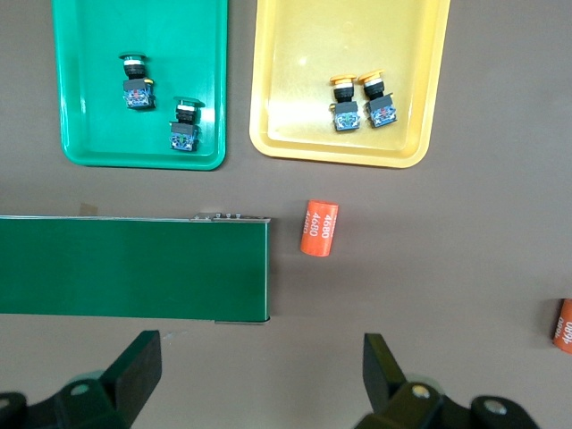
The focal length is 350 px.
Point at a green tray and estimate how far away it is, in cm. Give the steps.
Location: (181, 33)
Opposite edges: (58, 84), (225, 84)
Apparent size = 225 - 58 = 167 px
Real size ≈ 25.1 cm
Distance = focal length * real size / apparent size = 350 * 25.1 / 167 = 52.6 cm
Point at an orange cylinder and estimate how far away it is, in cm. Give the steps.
Location: (320, 214)
Opposite edges: (314, 255), (324, 201)
Apparent size = sqrt((324 - 314)^2 + (255 - 201)^2) = 55 px
Real size ≈ 8.4 cm
Distance = focal length * real size / apparent size = 350 * 8.4 / 55 = 53.5 cm
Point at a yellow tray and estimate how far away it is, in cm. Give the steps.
Location: (310, 40)
Opposite edges: (253, 72), (436, 84)
Apparent size = sqrt((436 - 253)^2 + (84 - 72)^2) = 183 px
Real size ≈ 26.6 cm
Distance = focal length * real size / apparent size = 350 * 26.6 / 183 = 50.9 cm
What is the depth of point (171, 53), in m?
0.521
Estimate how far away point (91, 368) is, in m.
0.615
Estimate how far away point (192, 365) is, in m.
0.608
